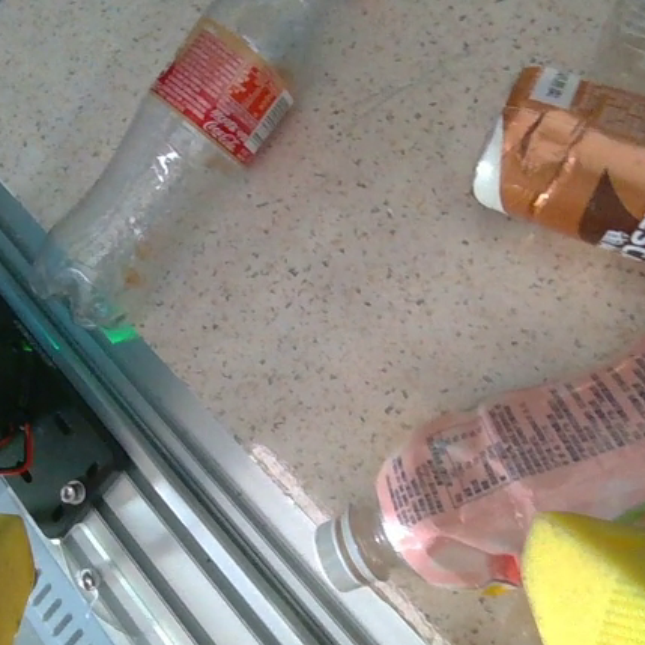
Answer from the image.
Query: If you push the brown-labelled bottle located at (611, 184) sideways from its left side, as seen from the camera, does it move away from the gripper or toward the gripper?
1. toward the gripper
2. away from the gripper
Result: 2.
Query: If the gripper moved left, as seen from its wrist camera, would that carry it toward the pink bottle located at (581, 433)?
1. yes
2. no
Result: 2.
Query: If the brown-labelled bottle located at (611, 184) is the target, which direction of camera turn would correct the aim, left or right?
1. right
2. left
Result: 1.
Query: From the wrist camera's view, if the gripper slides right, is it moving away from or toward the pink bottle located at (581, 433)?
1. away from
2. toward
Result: 2.
